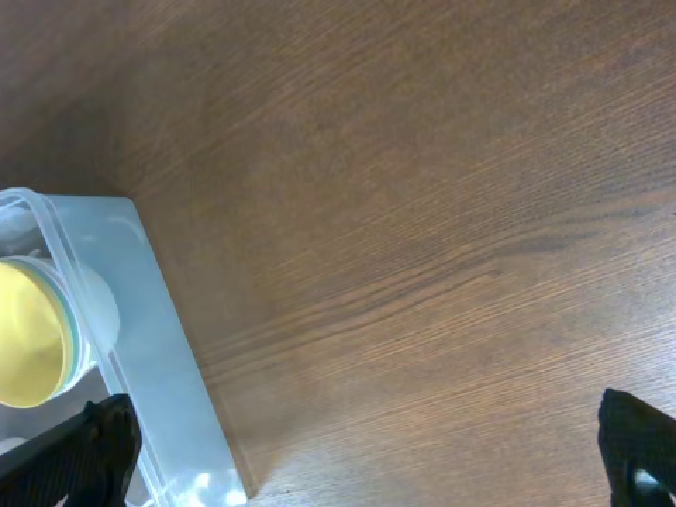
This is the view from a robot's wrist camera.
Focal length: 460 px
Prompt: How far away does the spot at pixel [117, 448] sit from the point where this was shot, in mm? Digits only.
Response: 90

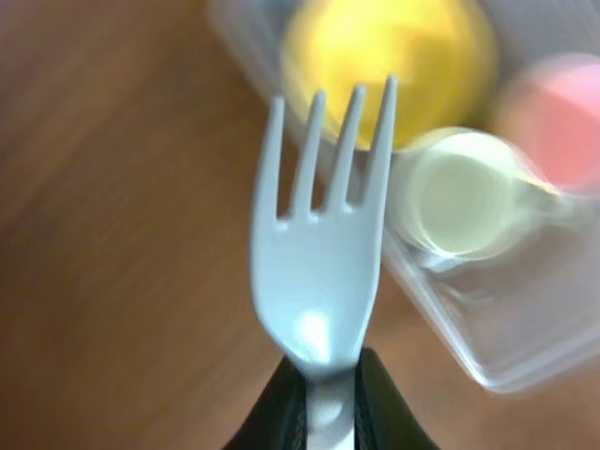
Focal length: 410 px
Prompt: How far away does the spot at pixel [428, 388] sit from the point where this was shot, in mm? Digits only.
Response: 364

